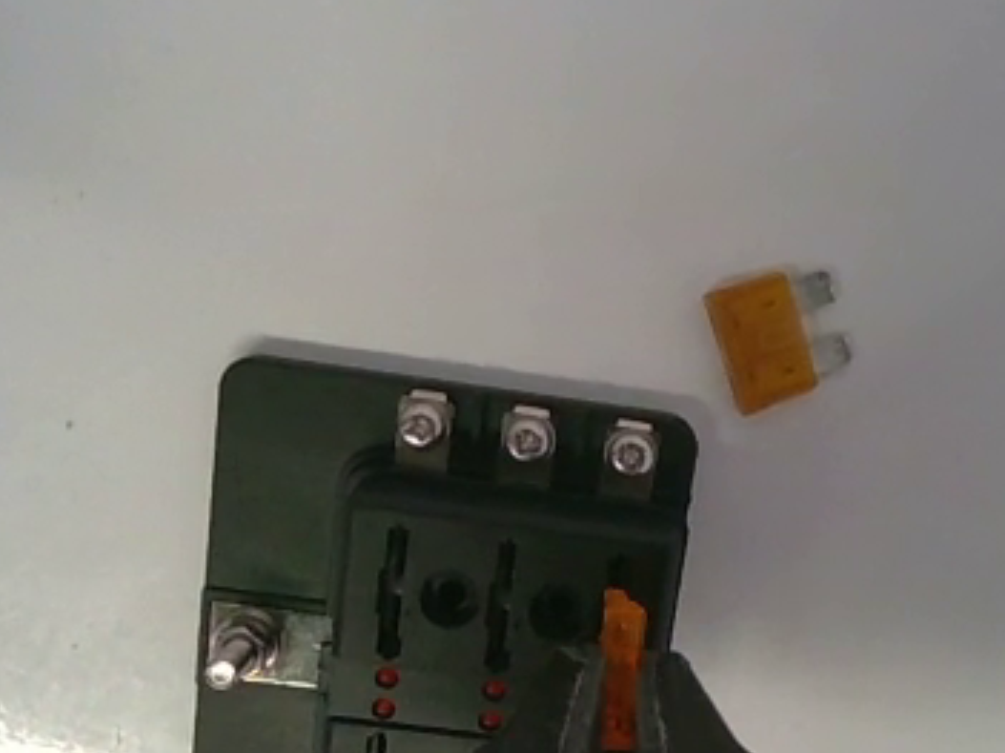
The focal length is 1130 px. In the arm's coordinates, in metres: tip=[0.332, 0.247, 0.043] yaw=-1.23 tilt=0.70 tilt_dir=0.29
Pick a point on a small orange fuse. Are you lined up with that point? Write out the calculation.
Small orange fuse: pixel (625, 619)
Where the gripper would land if it went straight down: (595, 675)
Error right in the image ≈ 0.004 m
Error up in the image ≈ 0.007 m
Image right, in the arm's axes = (cos(yaw), sin(yaw)) = (cos(-1.23), sin(-1.23)) = (0.334, -0.942)
Image up, in the arm's axes = (-sin(yaw), cos(yaw)) = (0.942, 0.334)
Move = error right · image right + error up · image up = 0.004 · (0.334, -0.942) + 0.007 · (0.942, 0.334) = (0.008, -0.001) m
New position = tip + move = (0.332, 0.247) + (0.008, -0.001) = (0.340, 0.246) m
Length of the move = √(0.008² + (-0.001)²) = 0.008 m
Lined up (within 0.02 m)? 0.008 < 0.02, so yes
